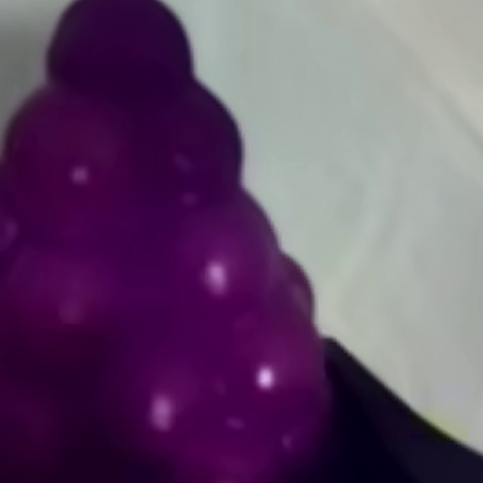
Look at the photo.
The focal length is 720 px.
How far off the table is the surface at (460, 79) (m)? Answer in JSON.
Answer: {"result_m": 0.018}
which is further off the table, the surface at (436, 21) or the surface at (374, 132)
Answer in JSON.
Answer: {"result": "surface at (436, 21)"}
